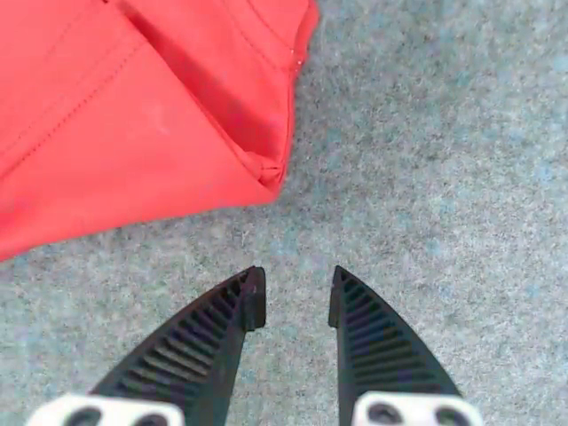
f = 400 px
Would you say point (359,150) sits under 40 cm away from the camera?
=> yes
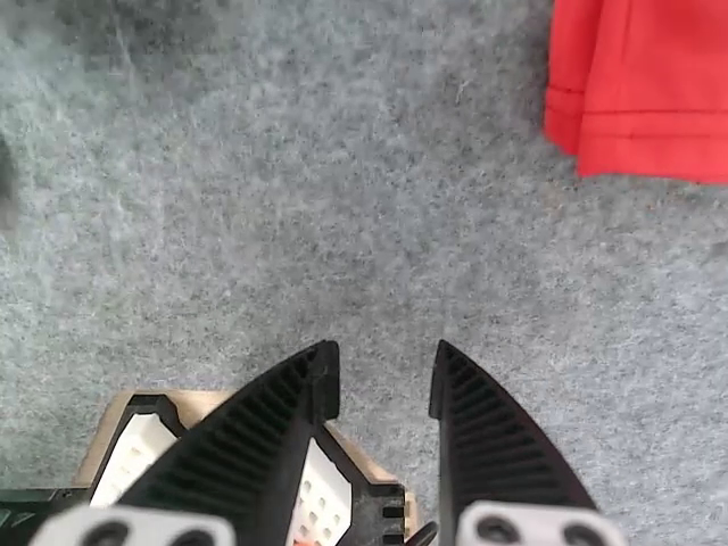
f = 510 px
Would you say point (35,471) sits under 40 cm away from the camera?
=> yes
